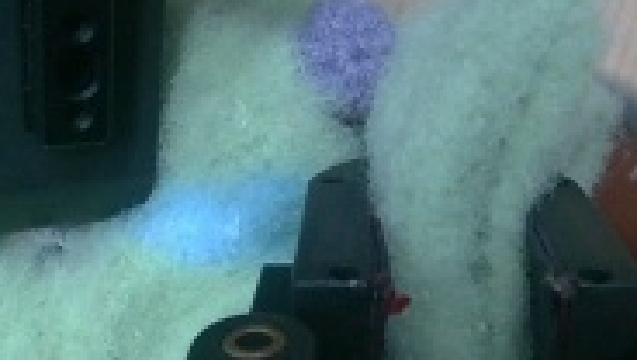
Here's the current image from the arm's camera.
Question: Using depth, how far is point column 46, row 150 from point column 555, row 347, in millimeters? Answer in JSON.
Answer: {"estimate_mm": 61}

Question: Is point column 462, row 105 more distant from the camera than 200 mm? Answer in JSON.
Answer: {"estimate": false}

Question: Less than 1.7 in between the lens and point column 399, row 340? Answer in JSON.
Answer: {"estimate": false}

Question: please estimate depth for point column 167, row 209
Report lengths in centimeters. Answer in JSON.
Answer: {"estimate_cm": 9.7}

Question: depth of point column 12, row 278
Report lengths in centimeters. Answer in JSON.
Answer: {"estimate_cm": 9.9}

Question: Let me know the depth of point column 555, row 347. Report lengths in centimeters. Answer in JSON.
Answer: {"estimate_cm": 6.9}

